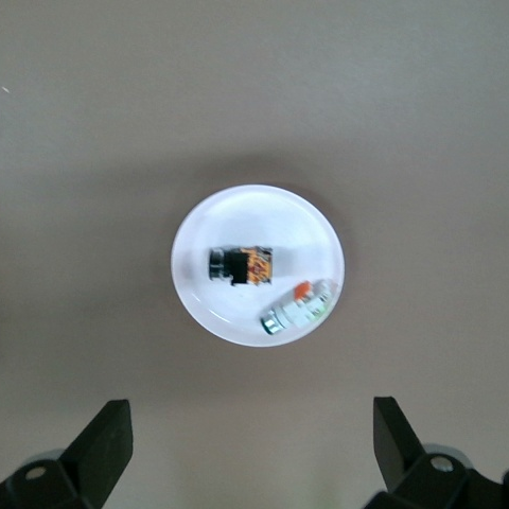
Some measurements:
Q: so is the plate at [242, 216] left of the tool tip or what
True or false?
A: true
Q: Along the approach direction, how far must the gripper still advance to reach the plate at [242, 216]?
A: 28.4 centimeters
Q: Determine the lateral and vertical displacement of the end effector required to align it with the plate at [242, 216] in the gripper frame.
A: left by 2.6 centimeters, up by 6.9 centimeters
